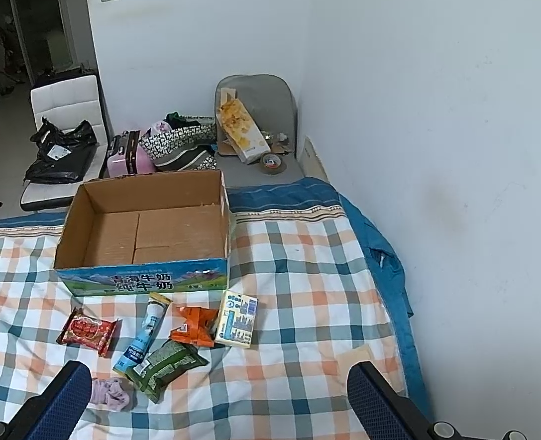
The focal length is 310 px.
Depth estimate for the surface at (18, 93), please. (Unit: centimetres) Digits only.
316.7
i need the depth for the surface at (262, 110)
(Unit: centimetres) Digits only.
128.0
Could you estimate how far the surface at (125, 426) is from the camera, in centimetres? Digits only.
25.2
checking depth order, the surface at (260, 130) or the surface at (320, 116) nearer the camera?
surface at (320, 116)
Between the surface at (18, 93) and the surface at (125, 426), how far is it, in centimetres? Digits only.
506.6
Please report the distance between the lens and the surface at (249, 138). (Unit: centimetres) Digits only.
115.9
